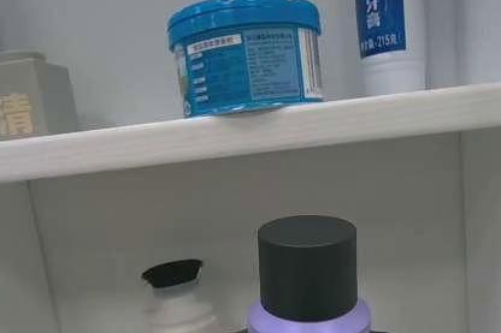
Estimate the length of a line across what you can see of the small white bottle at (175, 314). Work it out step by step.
Physical span ≈ 4.1 cm
Edge pixels: (147, 320), (214, 308)
Span in pixels = √((214 - 147)² + (320 - 308)²) = 68 px
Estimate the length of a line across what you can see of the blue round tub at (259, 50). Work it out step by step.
Physical span ≈ 6.1 cm
Edge pixels: (176, 61), (318, 43)
Span in pixels = √((318 - 176)² + (61 - 43)²) = 143 px
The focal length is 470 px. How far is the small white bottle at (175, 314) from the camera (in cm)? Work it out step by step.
Distance = focal length × physical span / span in pixels = 470 × 4.1 / 68 = 28.3 cm
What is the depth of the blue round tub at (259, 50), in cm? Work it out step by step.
Distance = focal length × physical span / span in pixels = 470 × 6.1 / 143 = 20.0 cm
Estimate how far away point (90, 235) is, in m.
0.290
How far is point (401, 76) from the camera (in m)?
0.243
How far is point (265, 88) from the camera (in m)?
0.192
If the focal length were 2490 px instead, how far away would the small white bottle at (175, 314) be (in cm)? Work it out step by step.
Distance = focal length × physical span / span in pixels = 2490 × 4.1 / 68 = 150.1 cm
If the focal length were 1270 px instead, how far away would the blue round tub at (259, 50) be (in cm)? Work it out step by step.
Distance = focal length × physical span / span in pixels = 1270 × 6.1 / 143 = 54.2 cm
